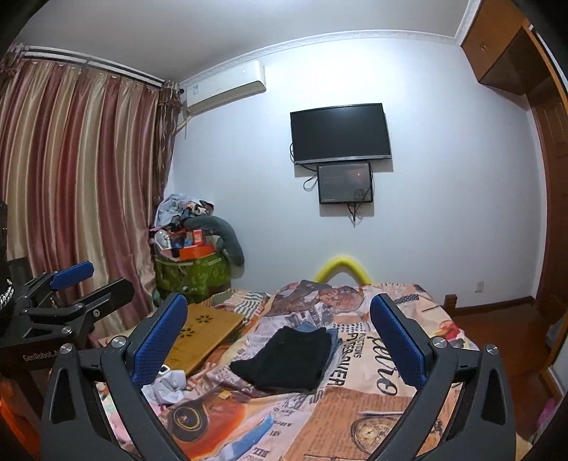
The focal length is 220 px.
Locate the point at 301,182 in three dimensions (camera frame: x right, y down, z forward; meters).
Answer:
(0.182, -0.410, 1.663)

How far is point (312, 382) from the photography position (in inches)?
17.34

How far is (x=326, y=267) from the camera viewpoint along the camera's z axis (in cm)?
165.9

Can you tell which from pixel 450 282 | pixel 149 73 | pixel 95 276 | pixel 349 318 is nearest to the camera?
pixel 349 318

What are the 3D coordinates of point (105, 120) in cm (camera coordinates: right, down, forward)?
(-143.6, -96.1, 120.7)

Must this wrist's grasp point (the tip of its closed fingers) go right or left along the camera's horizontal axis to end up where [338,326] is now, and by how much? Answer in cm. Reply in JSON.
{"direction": "right", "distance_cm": 23.0}

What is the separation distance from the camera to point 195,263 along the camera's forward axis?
156.7cm

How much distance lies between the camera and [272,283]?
186.8cm

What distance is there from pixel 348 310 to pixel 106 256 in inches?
65.44

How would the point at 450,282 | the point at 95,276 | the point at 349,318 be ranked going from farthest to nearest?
the point at 450,282, the point at 95,276, the point at 349,318

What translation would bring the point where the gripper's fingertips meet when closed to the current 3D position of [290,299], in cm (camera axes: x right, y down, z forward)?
(5.5, 24.0, 80.2)

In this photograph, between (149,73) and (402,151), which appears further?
(149,73)

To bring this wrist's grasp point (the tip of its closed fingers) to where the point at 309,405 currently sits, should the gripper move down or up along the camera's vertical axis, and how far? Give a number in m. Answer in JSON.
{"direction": "down", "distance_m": 0.348}

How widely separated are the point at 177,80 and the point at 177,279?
2135 mm

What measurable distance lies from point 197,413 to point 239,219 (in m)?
1.64

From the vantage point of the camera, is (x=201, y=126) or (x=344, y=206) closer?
(x=344, y=206)

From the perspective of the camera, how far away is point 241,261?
185.4 cm

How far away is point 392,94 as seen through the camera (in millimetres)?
1272

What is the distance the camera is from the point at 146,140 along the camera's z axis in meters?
1.71

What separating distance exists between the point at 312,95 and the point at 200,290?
1798mm

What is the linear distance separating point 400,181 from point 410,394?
4.650 feet

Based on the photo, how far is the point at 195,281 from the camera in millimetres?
1595

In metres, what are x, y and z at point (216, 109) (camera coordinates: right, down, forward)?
(-0.607, -1.240, 1.832)

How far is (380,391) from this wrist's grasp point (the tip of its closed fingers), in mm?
493

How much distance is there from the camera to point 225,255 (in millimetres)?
1848

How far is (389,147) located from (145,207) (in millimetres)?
2095
